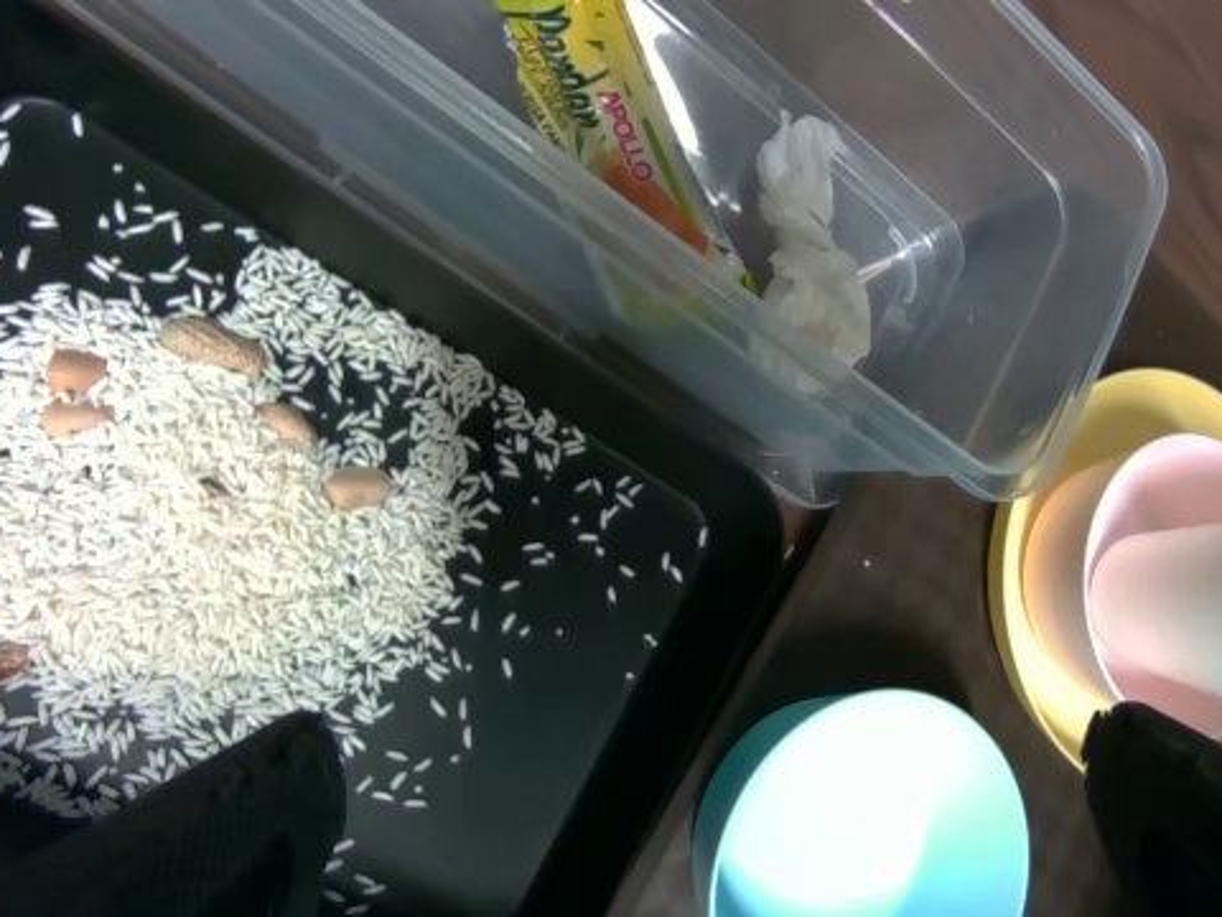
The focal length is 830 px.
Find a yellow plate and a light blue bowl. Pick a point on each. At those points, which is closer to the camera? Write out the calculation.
Yellow plate: at (1146, 403), depth ≈ 36.8 cm
Light blue bowl: at (864, 811), depth ≈ 30.5 cm
Compare the depths: 30.5 < 36.8
Answer: light blue bowl
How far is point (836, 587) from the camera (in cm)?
31.6
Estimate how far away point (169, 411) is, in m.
0.234
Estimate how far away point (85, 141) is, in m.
0.232
